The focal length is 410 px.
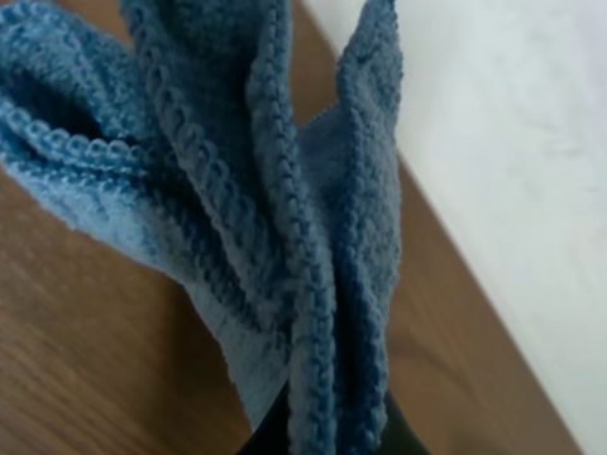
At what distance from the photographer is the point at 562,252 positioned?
28.2 centimetres

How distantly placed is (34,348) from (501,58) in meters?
0.259

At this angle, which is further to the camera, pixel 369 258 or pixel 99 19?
pixel 99 19

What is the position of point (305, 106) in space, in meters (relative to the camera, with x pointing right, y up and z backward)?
(0.002, 0.070, -0.241)

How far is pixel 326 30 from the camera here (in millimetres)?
253

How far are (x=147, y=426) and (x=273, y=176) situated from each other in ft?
0.499

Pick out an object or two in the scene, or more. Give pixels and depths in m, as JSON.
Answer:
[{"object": "cloth", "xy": [242, 215], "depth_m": 0.081}]

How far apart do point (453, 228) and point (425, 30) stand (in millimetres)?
142

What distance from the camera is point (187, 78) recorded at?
0.277 ft

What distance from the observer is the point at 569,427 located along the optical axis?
39.5cm

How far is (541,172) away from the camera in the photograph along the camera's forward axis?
0.251 metres

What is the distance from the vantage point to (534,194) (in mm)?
263

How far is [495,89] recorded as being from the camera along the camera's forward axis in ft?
0.761

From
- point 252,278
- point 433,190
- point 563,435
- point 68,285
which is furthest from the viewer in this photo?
point 563,435

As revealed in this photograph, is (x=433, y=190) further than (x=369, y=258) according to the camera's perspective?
Yes

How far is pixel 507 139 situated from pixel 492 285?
0.130 m

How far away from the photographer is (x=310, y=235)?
77 millimetres

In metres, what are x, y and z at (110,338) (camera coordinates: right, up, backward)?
(-0.080, -0.046, -0.176)
